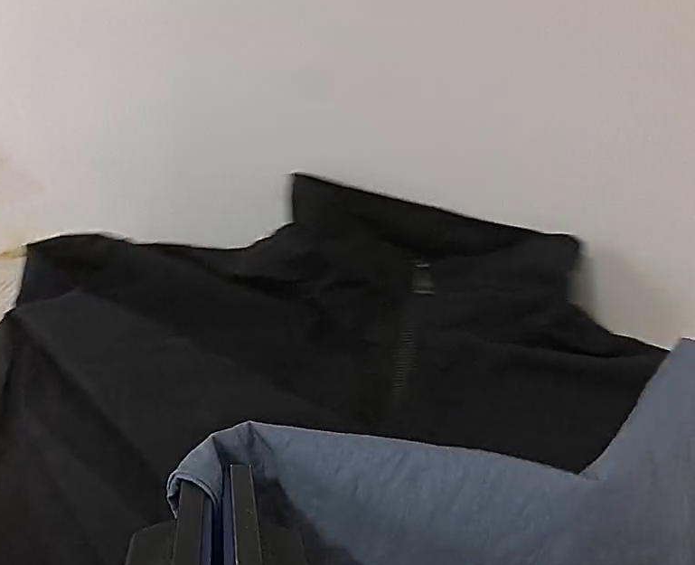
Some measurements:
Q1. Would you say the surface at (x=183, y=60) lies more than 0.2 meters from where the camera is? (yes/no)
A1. yes

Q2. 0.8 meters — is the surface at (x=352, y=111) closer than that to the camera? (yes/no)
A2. yes

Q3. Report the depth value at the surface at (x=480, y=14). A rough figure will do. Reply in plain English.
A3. The estimated depth of the surface at (x=480, y=14) from the camera is 0.31 meters.

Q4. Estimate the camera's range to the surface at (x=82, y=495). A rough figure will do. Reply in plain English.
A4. Measured from the camera, the surface at (x=82, y=495) is 0.22 meters away.

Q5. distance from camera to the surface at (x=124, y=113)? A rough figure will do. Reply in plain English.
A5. The estimated depth of the surface at (x=124, y=113) from the camera is 0.38 meters.

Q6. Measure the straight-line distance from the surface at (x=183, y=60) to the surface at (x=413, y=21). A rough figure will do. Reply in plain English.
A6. From the surface at (x=183, y=60) to the surface at (x=413, y=21) it is 0.16 meters.

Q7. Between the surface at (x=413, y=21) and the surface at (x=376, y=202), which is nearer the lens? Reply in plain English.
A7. Comparing the surface at (x=376, y=202) and the surface at (x=413, y=21), the smaller distance from the camera belongs to the surface at (x=413, y=21).

